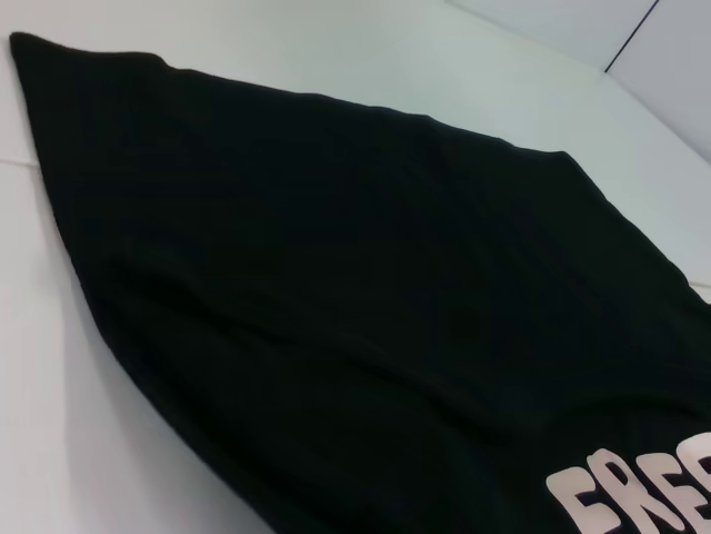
1. Is point [228, 358] out past 20 inches from the camera? Answer yes or no.
No.
2. Which is nearer in depth, point [164, 384] or point [551, 510]?
point [164, 384]
3. What depth does the camera see point [504, 127] at? Give it in inches. Just the number.
27.6
4. Which one's nearer, point [323, 395] or point [682, 191]?
point [323, 395]
5. I'd like the distance from the camera to point [599, 160]. Give it in inches. Just the number.
30.3
